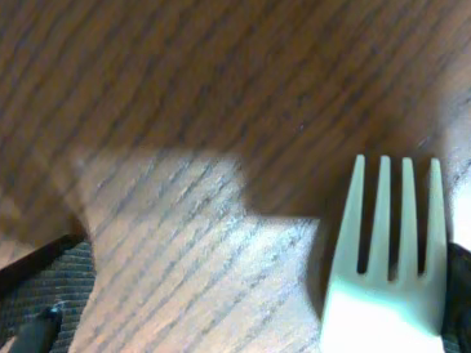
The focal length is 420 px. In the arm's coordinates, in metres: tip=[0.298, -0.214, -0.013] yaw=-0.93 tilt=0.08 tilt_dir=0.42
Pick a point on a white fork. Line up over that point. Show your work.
White fork: at (383, 313)
Spot straight below the gripper: (257, 268)
Gap right in the image ~ 0.027 m
Gap up in the image ~ -0.004 m
Image right, in the arm's axes = (cos(yaw), sin(yaw)) = (cos(-0.93), sin(-0.93)) = (0.598, -0.802)
Image up, in the arm's axes = (-sin(yaw), cos(yaw)) = (0.802, 0.598)
Move = gap right * image right + gap up * image up = 0.027 * (0.598, -0.802) + (-0.004) * (0.802, 0.598) = (0.013, -0.024) m
New position = tip + move = (0.298, -0.214) + (0.013, -0.024) = (0.311, -0.238) m
Distance to move = sqrt(0.013**2 + (-0.024)**2) = 0.027 m
Lined up already (within 0.02 m)? 0.027 >= 0.02, so no
